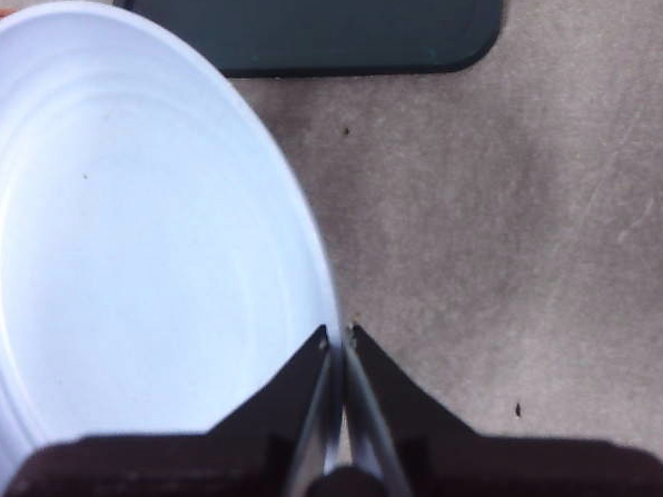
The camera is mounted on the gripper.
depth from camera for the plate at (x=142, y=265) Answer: ~180 millimeters
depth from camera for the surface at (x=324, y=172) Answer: ~282 millimeters
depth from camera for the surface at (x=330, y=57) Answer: ~282 millimeters
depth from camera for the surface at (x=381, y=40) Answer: ~273 millimeters
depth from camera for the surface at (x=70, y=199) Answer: ~186 millimeters
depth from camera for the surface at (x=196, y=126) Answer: ~156 millimeters
